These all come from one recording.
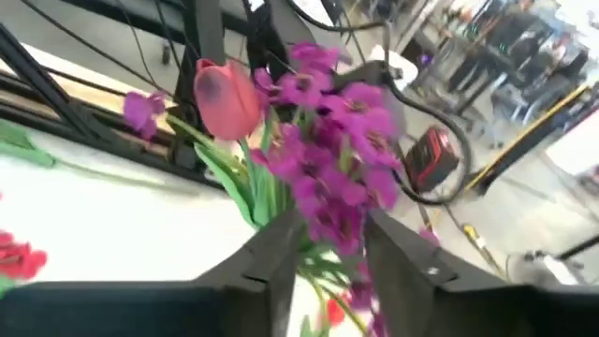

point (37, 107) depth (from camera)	0.4 meters
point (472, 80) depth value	3.7 meters
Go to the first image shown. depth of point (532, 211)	3.4 meters
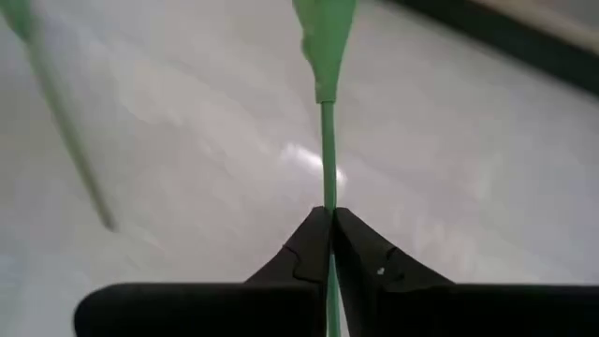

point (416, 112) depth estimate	0.2 meters
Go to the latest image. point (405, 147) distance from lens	0.2 meters
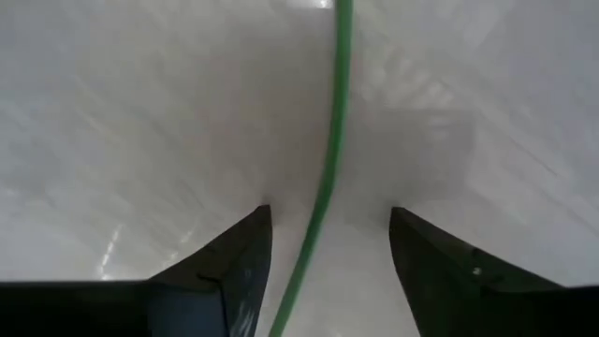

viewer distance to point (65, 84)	0.1 meters
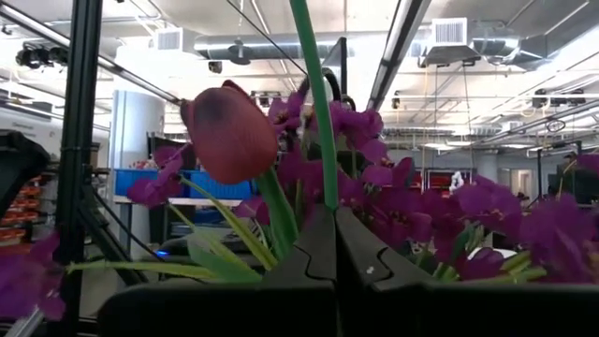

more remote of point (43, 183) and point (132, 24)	point (132, 24)
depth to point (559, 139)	4.2 meters
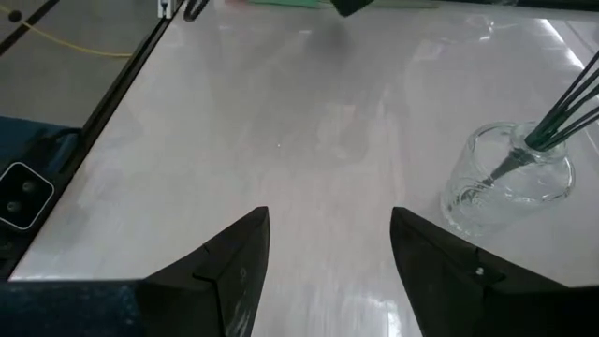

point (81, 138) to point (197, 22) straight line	0.2 meters
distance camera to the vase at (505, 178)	0.2 meters
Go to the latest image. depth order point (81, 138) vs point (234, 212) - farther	point (81, 138)
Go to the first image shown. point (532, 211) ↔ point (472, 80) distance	1.7 meters
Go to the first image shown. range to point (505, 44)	3.5 meters
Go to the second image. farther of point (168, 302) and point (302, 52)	point (302, 52)
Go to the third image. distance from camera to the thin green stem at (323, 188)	0.1 meters
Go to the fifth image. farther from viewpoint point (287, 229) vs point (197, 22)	point (197, 22)
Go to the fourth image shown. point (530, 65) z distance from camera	3.5 meters
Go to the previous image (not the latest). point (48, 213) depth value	3.0 meters
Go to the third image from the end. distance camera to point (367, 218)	0.1 meters
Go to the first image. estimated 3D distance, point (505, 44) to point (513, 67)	0.3 meters
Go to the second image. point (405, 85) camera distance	0.2 meters
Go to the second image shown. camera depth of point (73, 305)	0.2 meters
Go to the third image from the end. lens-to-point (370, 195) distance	0.1 meters
